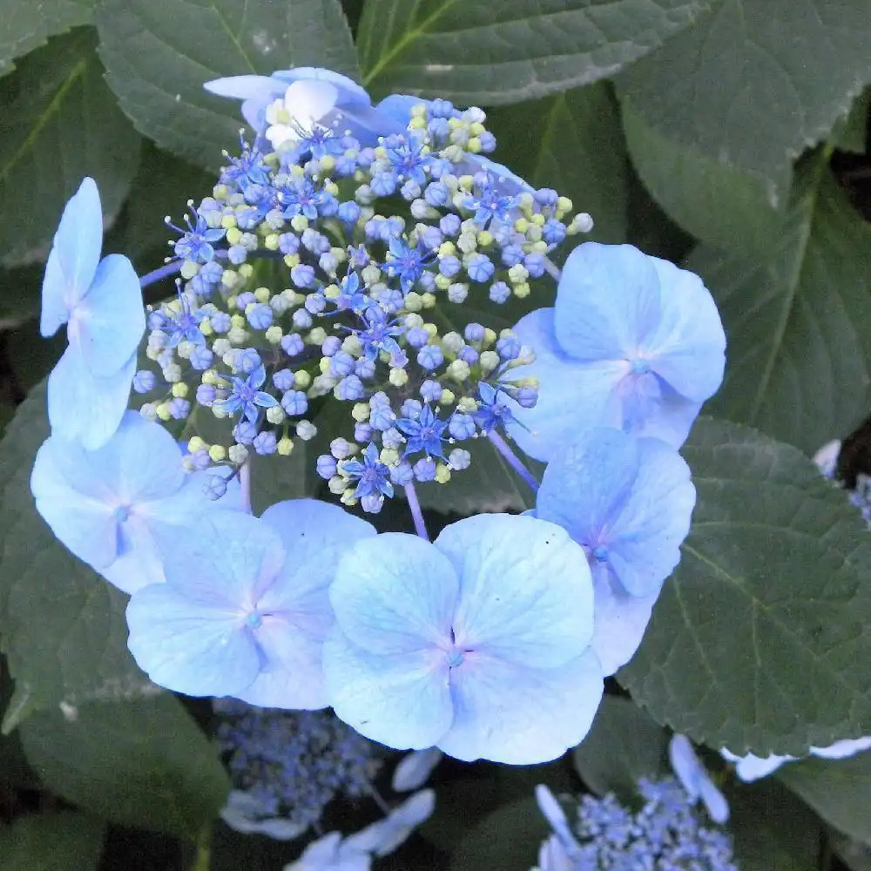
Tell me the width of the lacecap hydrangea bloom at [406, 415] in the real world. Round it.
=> About 10 centimetres across.
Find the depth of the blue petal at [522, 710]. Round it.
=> 21 centimetres or so.
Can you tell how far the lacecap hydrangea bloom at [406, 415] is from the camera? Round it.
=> I'd estimate 21 centimetres.
